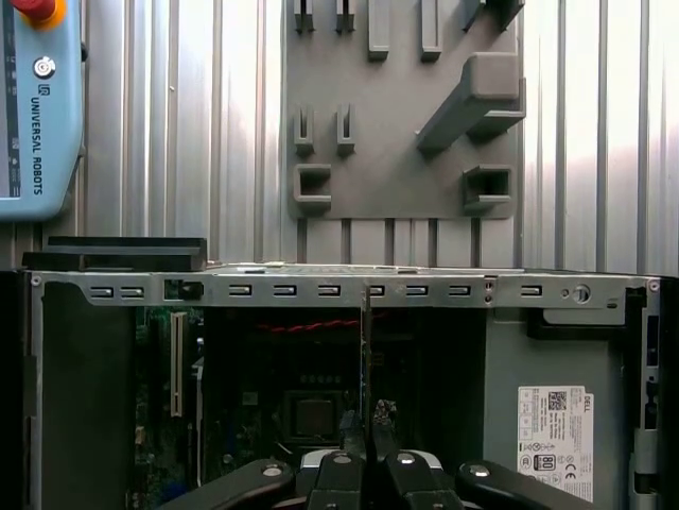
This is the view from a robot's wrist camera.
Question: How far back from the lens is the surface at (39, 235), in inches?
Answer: 14.5 in

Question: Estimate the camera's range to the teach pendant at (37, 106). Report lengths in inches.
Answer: 13.3 in

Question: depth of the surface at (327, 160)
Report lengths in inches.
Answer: 14.7 in

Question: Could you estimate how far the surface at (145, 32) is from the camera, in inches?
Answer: 14.7 in

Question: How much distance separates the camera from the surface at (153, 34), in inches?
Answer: 14.7 in

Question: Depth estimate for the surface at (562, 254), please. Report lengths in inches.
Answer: 15.1 in

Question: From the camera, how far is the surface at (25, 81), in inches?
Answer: 13.3 in

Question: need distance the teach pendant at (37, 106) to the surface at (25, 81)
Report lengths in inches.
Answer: 0.9 in

